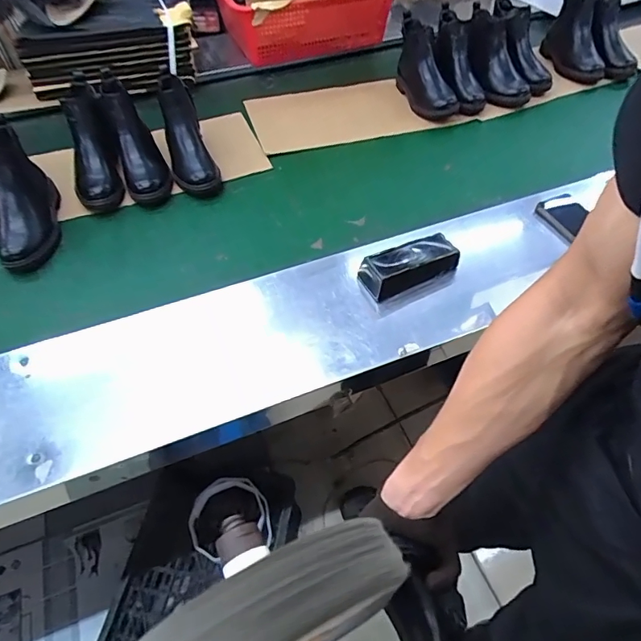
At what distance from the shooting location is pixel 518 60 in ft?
3.520

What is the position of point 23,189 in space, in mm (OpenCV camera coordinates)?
(-505, -223, 785)

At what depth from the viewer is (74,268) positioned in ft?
2.568

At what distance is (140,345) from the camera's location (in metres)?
0.678

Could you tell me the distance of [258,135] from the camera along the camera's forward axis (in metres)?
1.110

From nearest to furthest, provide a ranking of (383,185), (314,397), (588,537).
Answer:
1. (588,537)
2. (314,397)
3. (383,185)

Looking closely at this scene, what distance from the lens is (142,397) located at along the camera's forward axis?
63.3 centimetres

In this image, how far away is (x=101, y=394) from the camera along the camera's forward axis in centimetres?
63.2

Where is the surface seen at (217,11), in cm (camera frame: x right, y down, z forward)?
(-31.1, -92.8, 138.6)

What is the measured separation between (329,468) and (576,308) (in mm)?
1054

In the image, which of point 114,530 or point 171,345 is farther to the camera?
point 114,530

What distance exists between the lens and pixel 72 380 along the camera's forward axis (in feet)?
2.084

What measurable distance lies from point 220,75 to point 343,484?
116.7cm

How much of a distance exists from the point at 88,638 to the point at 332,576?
1036 millimetres

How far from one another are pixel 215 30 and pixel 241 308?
1.134m

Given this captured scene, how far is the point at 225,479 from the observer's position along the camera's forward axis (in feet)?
3.473

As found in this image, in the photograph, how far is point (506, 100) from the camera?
1092 millimetres

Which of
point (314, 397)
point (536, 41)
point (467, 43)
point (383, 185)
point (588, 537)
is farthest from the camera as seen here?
point (536, 41)

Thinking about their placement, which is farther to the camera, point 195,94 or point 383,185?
point 195,94

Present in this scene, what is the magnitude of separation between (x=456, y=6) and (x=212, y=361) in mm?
1385

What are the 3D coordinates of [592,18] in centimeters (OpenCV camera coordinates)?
(65.4, -72.8, 111.0)

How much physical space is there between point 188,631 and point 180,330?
44.4 cm

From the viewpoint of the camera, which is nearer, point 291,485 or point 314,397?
point 314,397
